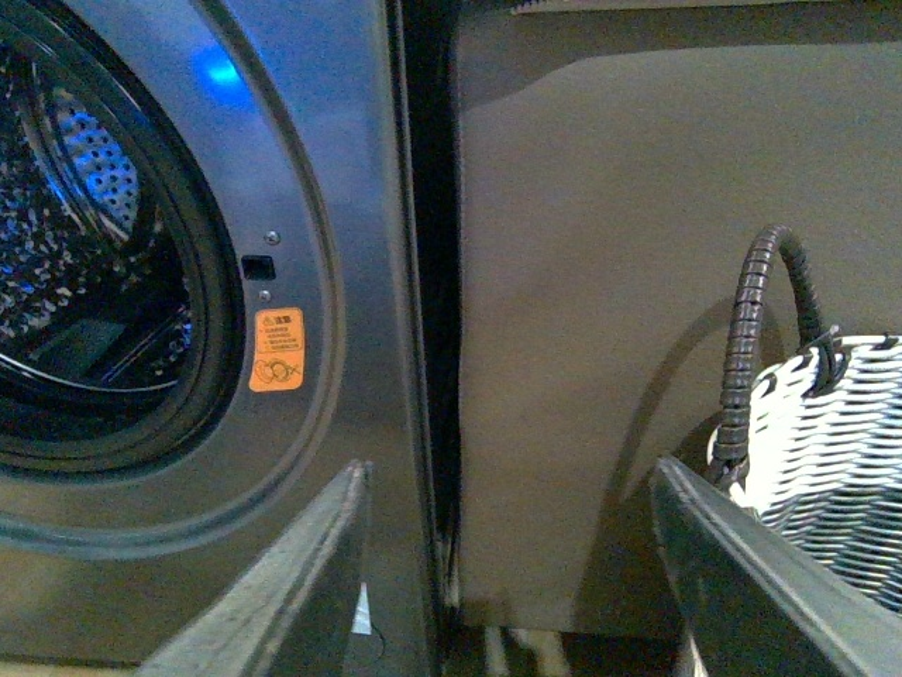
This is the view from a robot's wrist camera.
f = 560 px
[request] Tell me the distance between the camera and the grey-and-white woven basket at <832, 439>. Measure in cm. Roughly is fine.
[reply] Roughly 34 cm.
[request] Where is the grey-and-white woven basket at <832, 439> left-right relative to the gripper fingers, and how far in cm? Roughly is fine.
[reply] Right by 23 cm.
